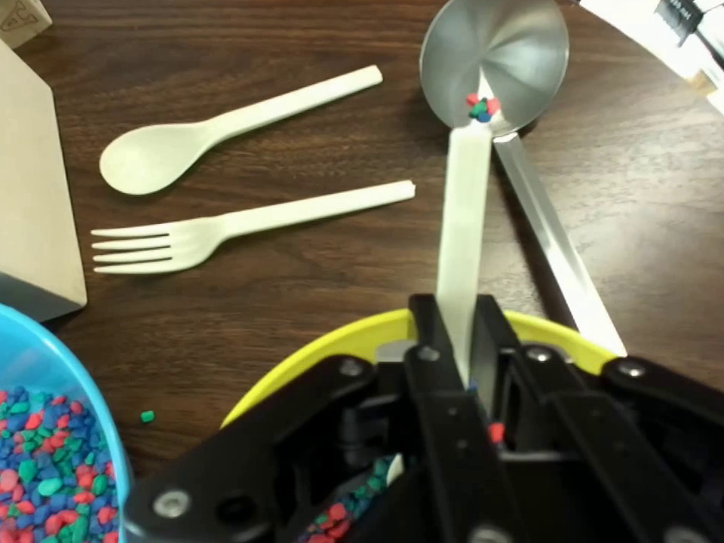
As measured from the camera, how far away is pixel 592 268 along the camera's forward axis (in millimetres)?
244

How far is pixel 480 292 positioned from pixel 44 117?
23.5 centimetres

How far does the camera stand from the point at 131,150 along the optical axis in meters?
0.27

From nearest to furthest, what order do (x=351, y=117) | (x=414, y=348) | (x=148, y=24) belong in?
(x=414, y=348)
(x=351, y=117)
(x=148, y=24)

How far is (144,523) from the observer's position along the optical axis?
78 millimetres

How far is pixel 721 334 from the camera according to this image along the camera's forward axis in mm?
231

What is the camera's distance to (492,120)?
263 millimetres

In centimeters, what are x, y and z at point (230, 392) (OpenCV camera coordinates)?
(-5.8, 5.3, 24.2)

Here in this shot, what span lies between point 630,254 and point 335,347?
0.15m

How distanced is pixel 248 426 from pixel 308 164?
0.19 meters

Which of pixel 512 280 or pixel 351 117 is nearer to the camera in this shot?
pixel 512 280

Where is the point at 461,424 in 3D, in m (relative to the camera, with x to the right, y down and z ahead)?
(0.017, 0.026, 0.096)

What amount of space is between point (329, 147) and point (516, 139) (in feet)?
0.29

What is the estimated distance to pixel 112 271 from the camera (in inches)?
9.78

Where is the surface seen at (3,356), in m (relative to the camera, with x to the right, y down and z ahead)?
(-0.148, 0.035, 0.225)

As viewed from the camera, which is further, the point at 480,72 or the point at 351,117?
the point at 351,117

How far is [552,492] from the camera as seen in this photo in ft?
0.29

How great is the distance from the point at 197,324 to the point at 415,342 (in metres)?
0.14

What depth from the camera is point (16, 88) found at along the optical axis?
0.26 metres

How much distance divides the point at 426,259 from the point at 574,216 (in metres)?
0.07

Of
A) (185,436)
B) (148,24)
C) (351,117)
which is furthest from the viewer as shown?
(148,24)

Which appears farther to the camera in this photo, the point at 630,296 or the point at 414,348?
the point at 630,296

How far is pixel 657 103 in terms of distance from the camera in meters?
0.27
